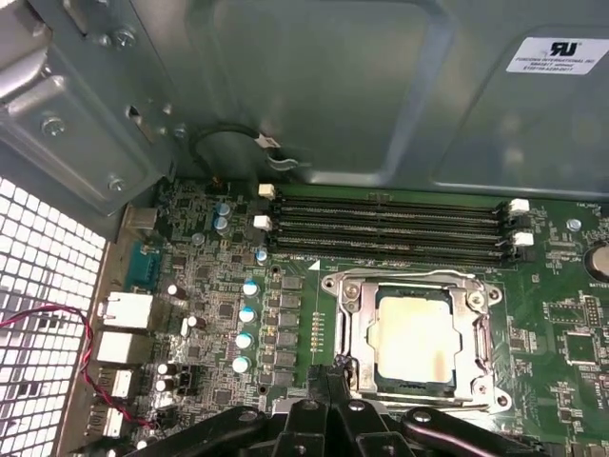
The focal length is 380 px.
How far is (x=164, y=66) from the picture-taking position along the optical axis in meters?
0.157

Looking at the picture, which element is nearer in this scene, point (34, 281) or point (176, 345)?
point (34, 281)

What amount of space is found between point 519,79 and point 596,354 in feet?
0.520

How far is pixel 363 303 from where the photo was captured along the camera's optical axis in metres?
0.211

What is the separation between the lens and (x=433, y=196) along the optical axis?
237mm

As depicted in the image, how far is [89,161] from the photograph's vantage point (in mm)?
152

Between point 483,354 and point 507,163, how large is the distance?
0.105 m

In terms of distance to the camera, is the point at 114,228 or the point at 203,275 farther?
the point at 203,275

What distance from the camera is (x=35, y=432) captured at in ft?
0.501

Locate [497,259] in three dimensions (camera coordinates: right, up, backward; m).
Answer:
(0.113, -0.015, -0.219)

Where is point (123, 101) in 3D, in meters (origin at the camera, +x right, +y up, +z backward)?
(-0.073, 0.053, -0.151)

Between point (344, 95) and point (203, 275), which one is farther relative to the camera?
point (203, 275)

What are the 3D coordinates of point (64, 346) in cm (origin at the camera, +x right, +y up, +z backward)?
(-10.7, -5.0, -16.7)

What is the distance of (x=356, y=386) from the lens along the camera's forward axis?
19.8 cm

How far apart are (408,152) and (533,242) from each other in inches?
3.86

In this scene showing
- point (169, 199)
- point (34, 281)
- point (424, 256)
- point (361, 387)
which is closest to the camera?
point (34, 281)

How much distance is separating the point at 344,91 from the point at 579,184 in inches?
6.24

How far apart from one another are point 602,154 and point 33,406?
0.287m

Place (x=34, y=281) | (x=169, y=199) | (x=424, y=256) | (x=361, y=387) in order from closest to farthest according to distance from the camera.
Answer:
1. (x=34, y=281)
2. (x=361, y=387)
3. (x=424, y=256)
4. (x=169, y=199)

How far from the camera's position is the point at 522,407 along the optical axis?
7.74 inches

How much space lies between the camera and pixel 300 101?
17.4cm

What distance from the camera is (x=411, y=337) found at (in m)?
0.202

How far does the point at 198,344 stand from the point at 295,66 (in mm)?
154
